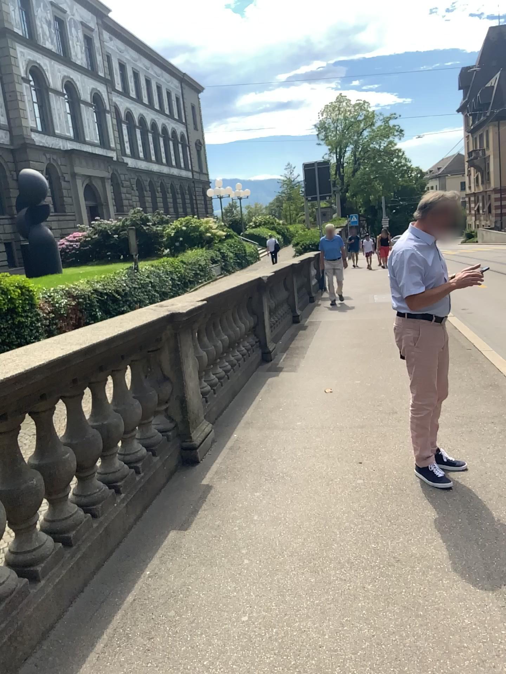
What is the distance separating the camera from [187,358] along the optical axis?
12.4ft

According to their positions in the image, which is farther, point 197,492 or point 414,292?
point 197,492

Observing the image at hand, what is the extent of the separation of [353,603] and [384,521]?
0.68 meters

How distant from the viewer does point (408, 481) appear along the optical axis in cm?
328

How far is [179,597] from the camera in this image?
2.33m

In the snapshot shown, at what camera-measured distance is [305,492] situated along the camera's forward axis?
3236 mm

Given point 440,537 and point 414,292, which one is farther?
point 414,292

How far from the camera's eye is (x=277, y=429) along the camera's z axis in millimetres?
4305

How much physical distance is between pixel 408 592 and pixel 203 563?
908 millimetres

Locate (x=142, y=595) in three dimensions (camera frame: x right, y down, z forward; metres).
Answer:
(-0.46, 1.11, 2.35)

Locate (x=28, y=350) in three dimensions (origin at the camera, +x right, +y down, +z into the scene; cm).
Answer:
(-88, 8, 222)

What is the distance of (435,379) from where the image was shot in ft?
10.6

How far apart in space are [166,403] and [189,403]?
0.25m

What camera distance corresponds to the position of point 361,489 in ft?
10.6

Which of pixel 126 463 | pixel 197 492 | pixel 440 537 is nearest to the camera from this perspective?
pixel 440 537

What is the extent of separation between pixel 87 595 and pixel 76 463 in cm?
56

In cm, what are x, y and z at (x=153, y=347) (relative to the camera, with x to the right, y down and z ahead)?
(-61, 11, 348)

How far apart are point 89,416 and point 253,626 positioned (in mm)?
1272

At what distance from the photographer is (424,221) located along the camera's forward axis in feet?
10.1

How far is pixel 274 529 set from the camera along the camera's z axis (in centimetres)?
285

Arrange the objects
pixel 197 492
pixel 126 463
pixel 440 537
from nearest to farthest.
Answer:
pixel 440 537
pixel 126 463
pixel 197 492

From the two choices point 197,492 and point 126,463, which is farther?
point 197,492

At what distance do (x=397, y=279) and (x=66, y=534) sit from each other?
2120mm
